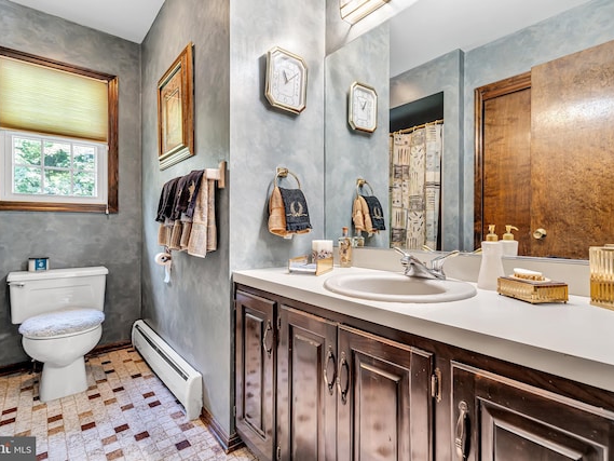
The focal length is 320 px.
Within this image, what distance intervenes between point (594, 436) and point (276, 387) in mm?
996

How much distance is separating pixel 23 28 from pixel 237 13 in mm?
1951

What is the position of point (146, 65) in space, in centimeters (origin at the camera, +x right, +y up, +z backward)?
(-135, 139, -268)

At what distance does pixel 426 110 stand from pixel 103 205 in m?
2.55

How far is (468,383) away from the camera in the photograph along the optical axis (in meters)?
0.68

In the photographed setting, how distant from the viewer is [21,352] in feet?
7.60

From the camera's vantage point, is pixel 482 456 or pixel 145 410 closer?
pixel 482 456

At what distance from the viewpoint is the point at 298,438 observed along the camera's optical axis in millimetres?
1163

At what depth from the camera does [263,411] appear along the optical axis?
4.40 feet

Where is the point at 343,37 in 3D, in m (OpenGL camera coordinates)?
(0.21, 1.11, -1.83)

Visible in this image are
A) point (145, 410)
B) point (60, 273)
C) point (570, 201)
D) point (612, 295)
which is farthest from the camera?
point (60, 273)

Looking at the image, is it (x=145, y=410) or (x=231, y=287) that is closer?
(x=231, y=287)

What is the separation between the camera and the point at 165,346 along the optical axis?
2.18 meters

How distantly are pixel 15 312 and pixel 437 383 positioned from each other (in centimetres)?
267

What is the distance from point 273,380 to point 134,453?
0.83 metres

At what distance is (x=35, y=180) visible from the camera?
2391 millimetres

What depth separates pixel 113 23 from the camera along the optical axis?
2498 millimetres

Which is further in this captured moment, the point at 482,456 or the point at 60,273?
the point at 60,273

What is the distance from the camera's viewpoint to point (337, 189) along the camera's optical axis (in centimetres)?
186

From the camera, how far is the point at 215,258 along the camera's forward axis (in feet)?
5.43

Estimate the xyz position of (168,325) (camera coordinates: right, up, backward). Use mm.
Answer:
(-967, -665, -2227)

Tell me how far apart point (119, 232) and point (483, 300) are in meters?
2.76

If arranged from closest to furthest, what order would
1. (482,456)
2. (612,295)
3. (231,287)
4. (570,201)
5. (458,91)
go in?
(482,456) < (612,295) < (570,201) < (458,91) < (231,287)
